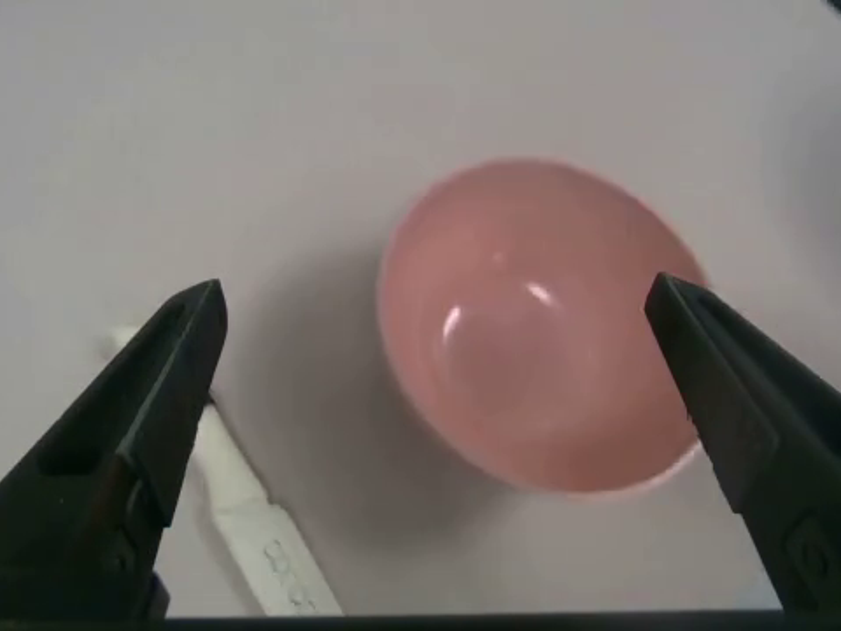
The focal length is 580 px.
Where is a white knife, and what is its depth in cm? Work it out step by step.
Pixel: (251, 537)
Endpoints: (225, 538), (279, 507)
Size in pixels = √((279 - 225)² + (538 - 507)²) = 62 px
Actual size ≈ 2.5 cm
Distance from the camera = focal length × actual size / size in pixels = 580 × 2.5 / 62 = 23.4 cm
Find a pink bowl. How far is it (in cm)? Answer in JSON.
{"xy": [542, 325], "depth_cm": 29.6}
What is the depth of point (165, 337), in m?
0.104
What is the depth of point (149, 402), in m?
0.088
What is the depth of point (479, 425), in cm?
26.7
